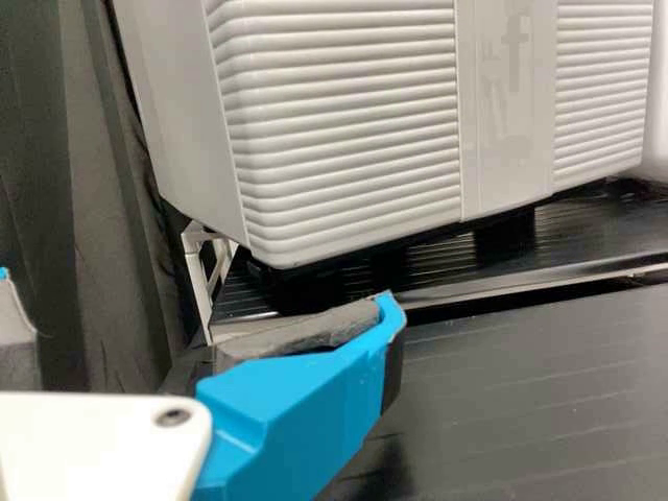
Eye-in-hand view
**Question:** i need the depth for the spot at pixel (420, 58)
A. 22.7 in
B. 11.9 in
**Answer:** B

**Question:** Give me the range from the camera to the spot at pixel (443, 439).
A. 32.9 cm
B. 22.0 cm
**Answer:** B

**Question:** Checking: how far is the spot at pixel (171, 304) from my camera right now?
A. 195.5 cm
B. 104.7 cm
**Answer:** B

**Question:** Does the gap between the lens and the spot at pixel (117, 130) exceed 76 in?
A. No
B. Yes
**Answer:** A

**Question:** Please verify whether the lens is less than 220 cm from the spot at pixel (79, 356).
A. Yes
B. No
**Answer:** A

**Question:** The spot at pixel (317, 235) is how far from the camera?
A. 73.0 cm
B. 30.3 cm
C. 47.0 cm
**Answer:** B

